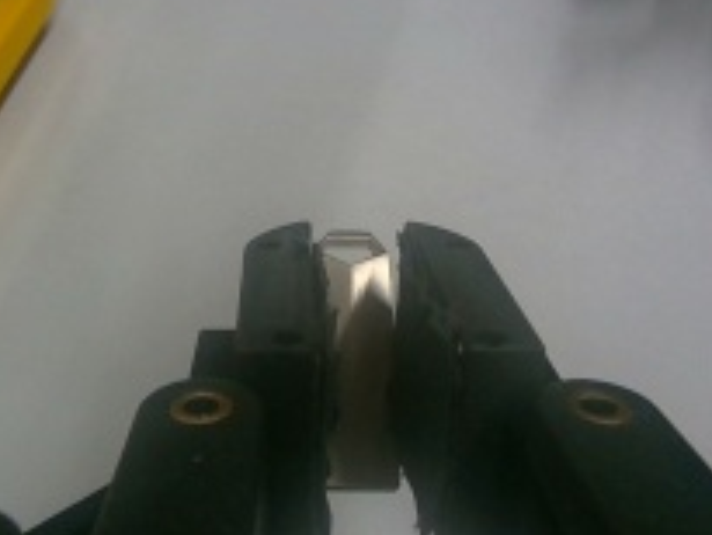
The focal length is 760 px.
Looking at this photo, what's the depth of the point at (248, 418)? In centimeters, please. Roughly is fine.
Estimated at 7 centimeters.
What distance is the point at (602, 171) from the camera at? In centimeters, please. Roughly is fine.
It's about 27 centimeters away.
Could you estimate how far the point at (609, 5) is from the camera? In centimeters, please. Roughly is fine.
The point at (609, 5) sits about 30 centimeters away.
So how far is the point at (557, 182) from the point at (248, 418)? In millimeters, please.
Just about 213 millimeters.
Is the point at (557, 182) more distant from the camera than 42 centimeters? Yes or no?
no
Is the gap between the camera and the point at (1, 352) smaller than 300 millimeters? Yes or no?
yes
